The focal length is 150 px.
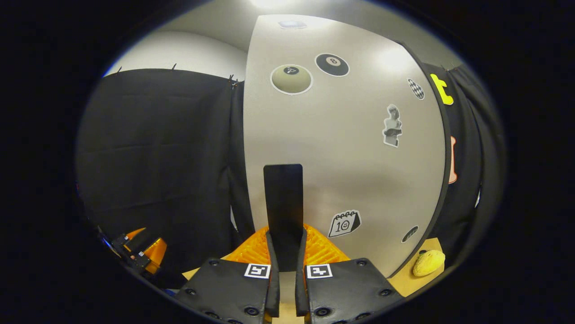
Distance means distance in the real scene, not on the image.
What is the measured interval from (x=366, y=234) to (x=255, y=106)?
0.216 meters

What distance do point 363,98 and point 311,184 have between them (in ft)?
0.433

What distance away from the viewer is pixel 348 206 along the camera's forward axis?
0.141 meters

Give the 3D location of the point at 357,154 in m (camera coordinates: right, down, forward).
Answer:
(0.074, -0.013, 0.139)

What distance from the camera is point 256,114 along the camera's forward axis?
0.139 meters

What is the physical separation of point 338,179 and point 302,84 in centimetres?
12.6

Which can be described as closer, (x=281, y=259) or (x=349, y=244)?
(x=281, y=259)

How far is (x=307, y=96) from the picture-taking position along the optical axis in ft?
0.454

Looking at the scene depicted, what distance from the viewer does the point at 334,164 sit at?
0.140 metres

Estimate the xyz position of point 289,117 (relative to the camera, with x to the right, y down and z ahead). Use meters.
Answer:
(0.001, -0.056, 0.140)

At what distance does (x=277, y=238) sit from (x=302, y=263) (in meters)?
0.043

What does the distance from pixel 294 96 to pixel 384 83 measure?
0.454 ft

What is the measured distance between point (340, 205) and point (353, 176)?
0.124ft

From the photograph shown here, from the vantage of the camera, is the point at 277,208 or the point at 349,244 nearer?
the point at 277,208

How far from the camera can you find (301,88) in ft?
0.453

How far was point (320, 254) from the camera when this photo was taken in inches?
3.20

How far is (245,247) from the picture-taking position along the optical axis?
0.294 feet

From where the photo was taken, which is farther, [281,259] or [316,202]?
[316,202]

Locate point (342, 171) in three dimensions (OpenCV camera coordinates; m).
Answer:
(0.056, 0.007, 0.140)

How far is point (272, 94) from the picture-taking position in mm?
139

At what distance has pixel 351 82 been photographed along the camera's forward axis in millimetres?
136
